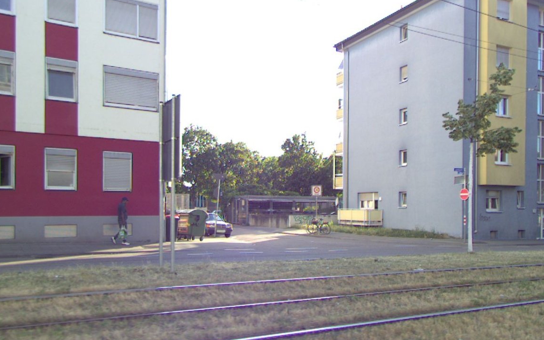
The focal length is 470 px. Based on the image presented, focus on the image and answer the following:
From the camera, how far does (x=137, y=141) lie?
18917 mm

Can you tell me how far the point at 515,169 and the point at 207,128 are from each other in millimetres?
35098

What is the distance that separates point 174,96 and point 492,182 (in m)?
25.7

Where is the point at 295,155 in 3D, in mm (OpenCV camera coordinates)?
(3126, -1873, 63422)

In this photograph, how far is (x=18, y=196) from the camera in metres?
16.4

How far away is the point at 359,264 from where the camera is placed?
1027 centimetres

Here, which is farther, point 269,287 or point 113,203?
point 113,203

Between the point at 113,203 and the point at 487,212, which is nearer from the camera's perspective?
the point at 113,203

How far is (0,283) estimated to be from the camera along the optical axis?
6627 mm

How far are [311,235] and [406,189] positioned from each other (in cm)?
1017

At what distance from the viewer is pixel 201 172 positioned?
54468mm

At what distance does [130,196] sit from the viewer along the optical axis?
18647mm

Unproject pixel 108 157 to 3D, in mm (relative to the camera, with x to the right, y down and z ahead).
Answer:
(-6483, -458, 18309)

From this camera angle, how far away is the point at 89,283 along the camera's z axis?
21.8 feet

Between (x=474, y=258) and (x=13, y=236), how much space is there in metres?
15.0

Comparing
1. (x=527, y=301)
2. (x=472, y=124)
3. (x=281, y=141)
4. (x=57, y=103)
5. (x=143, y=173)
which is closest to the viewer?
(x=527, y=301)

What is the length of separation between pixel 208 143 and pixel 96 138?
1497 inches

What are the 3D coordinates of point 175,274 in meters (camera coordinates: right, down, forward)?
(-1.66, 1.71, 7.79)

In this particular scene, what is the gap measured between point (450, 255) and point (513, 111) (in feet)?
67.0

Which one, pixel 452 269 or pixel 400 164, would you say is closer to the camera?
pixel 452 269

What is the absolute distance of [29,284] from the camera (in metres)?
6.41

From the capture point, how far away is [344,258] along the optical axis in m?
11.3

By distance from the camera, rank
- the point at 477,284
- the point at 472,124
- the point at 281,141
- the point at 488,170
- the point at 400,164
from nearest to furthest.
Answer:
1. the point at 477,284
2. the point at 472,124
3. the point at 488,170
4. the point at 400,164
5. the point at 281,141
